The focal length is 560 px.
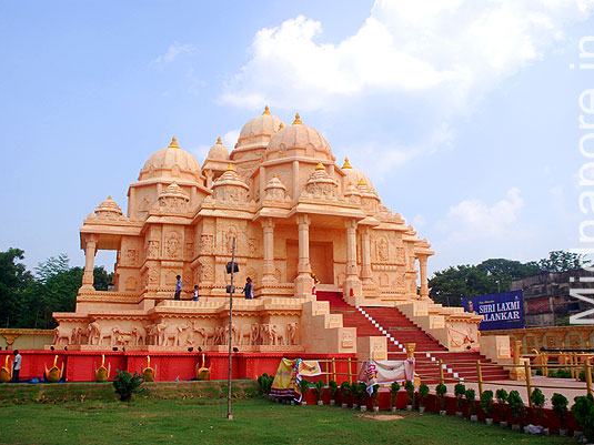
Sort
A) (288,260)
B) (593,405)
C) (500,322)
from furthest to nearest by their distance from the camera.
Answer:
(500,322) → (288,260) → (593,405)

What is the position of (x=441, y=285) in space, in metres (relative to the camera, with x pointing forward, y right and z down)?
(64.96, 16.72, 7.33)

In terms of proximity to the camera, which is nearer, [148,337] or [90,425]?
[90,425]

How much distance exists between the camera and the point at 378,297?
28.0 metres

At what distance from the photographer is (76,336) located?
25933 mm

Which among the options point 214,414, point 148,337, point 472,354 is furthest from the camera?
point 148,337

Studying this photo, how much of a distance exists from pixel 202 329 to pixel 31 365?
21.1ft

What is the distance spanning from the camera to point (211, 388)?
1575cm

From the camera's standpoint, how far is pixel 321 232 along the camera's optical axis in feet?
97.2

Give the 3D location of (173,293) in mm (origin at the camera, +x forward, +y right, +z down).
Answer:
(28360, -6251, 3603)

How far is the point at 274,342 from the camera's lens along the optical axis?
21.1 m

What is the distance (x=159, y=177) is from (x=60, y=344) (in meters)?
13.3

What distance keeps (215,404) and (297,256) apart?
613 inches

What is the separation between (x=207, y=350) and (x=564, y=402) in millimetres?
14800

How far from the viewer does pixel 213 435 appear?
987cm

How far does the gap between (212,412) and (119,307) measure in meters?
18.4

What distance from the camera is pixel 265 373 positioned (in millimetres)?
17823

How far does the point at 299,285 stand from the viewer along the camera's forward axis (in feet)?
83.2

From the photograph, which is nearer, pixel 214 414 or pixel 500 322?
pixel 214 414

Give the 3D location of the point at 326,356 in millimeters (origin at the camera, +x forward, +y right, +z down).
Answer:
(18193, 973, 4364)

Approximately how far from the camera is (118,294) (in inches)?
1190

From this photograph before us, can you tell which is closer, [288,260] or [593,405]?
[593,405]

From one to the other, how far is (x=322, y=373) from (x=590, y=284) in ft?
127
